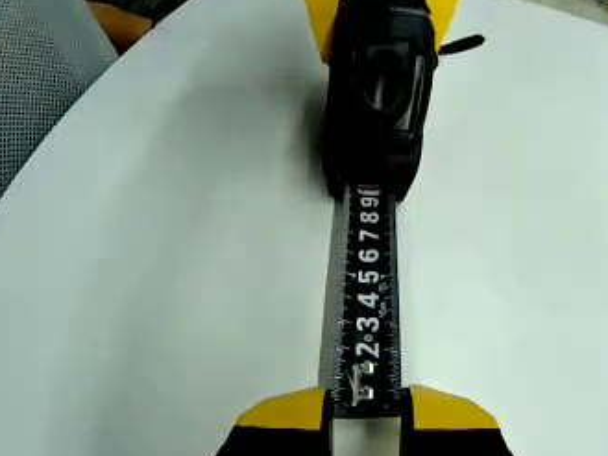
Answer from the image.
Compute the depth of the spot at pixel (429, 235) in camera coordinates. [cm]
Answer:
The spot at pixel (429, 235) sits about 17.5 cm away.
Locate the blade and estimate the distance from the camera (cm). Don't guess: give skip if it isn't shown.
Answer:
(361, 296), 14.2 cm
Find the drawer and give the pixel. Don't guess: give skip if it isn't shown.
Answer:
skip
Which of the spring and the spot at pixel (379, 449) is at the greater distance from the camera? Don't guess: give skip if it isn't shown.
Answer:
skip
